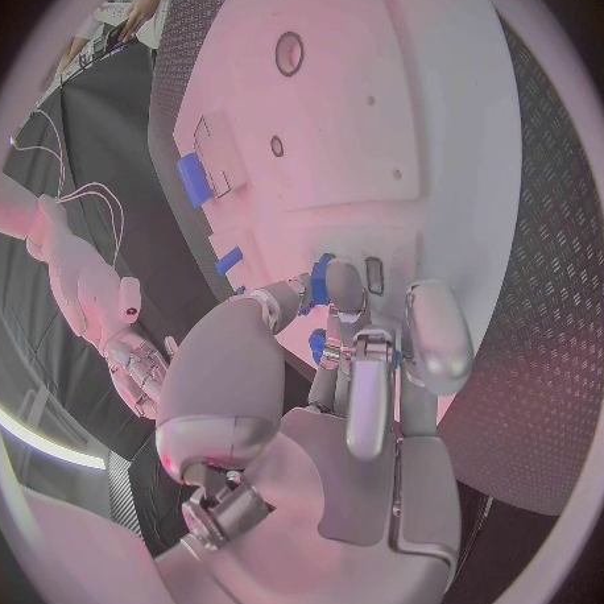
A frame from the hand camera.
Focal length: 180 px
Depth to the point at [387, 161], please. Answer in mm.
around 70 mm
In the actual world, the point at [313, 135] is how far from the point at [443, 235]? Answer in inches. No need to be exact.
around 3 in
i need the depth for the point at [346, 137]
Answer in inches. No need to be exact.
around 3 in
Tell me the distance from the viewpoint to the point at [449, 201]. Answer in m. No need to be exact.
around 0.06 m
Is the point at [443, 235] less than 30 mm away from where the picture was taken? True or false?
false
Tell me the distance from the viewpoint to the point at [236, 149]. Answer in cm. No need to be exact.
around 14 cm
